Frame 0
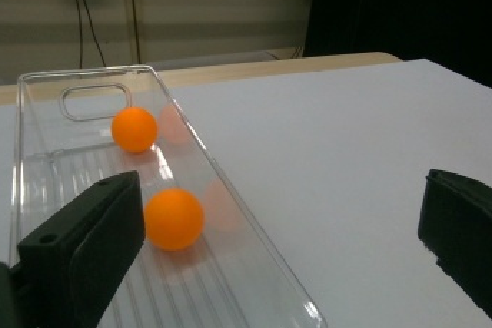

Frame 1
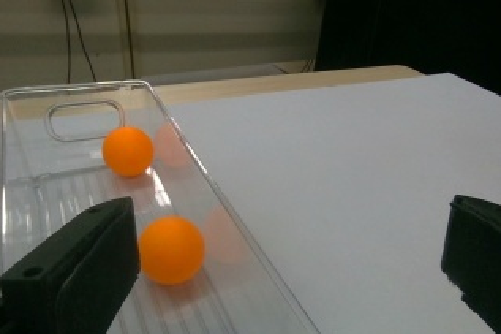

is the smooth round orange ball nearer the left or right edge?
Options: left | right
left
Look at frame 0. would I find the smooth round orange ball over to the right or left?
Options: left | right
left
